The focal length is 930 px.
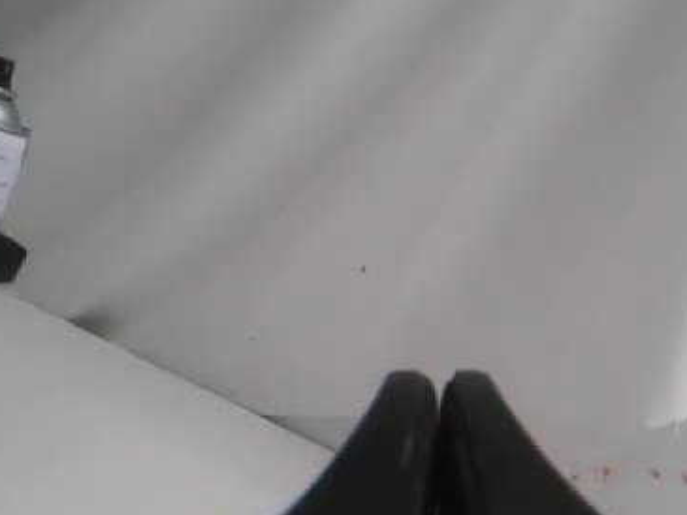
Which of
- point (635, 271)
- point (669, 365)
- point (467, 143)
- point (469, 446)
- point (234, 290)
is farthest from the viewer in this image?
point (234, 290)

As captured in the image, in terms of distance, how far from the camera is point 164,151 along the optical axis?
3.120 feet

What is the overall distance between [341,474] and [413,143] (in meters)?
0.706

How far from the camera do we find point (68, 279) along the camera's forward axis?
1.075m

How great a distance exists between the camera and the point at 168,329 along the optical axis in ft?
3.277

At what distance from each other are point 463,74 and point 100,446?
0.446 metres

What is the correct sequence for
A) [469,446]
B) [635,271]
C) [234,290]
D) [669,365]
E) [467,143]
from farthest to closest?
[234,290], [467,143], [635,271], [669,365], [469,446]

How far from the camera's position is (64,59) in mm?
1005

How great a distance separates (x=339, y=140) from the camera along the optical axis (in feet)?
2.712

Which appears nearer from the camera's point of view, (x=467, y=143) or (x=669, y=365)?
(x=669, y=365)

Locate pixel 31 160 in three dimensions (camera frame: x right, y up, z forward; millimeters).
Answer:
(-346, 109, 1071)

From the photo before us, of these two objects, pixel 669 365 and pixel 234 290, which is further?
pixel 234 290

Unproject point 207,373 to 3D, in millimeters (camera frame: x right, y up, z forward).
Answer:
(-138, -119, 976)

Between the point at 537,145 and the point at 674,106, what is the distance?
0.112 metres

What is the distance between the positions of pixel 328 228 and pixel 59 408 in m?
0.296

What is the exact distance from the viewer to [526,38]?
27.79 inches

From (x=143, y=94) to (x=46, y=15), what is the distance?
154 millimetres

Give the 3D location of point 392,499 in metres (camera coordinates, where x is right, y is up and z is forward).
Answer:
(0.004, -0.022, 0.084)

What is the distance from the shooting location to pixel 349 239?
840 millimetres

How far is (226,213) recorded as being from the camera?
3.020ft

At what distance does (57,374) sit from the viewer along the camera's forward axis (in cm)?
94.8

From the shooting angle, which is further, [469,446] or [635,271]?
[635,271]

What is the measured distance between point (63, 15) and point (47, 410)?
40.8 cm
